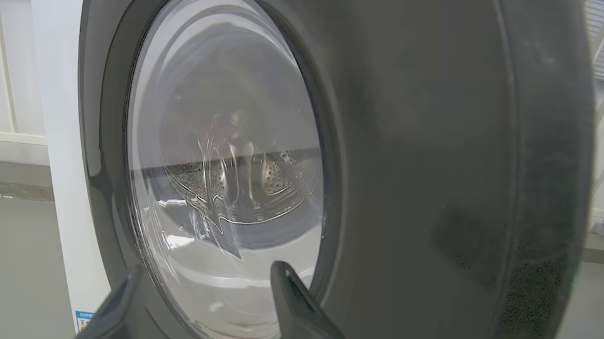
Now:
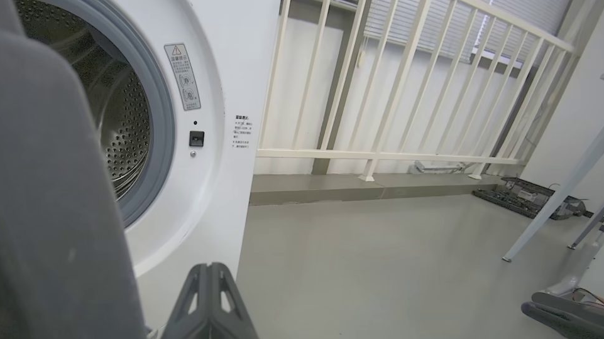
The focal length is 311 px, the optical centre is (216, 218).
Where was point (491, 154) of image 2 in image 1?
out of view
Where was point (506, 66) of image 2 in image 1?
out of view
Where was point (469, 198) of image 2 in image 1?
out of view
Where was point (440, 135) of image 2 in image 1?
out of view
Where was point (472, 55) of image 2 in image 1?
out of view
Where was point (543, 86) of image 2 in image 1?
out of view
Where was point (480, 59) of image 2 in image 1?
out of view
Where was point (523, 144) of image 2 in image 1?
out of view
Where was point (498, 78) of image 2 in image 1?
out of view
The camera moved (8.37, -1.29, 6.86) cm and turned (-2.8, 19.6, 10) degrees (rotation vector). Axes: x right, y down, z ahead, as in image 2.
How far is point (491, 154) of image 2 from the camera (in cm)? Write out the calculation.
Same point in image 1: out of view, so can't triangulate
Depth by eye ≈ 175.5 cm
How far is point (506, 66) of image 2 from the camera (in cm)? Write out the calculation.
Same point in image 1: out of view, so can't triangulate
Depth by eye ≈ 153.1 cm
